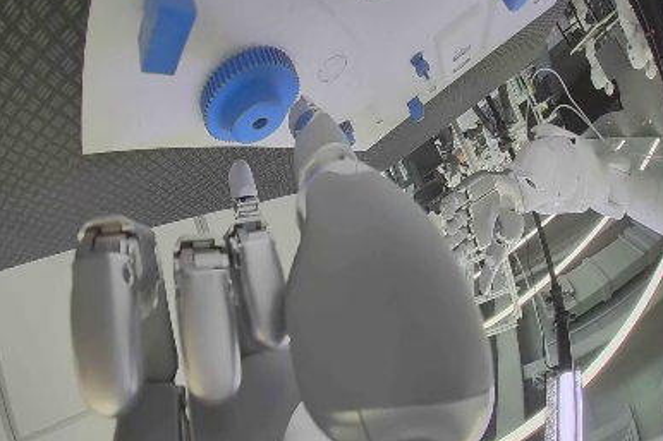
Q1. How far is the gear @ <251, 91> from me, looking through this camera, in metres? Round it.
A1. 0.11 m

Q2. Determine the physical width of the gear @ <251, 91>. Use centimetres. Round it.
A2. 6 cm

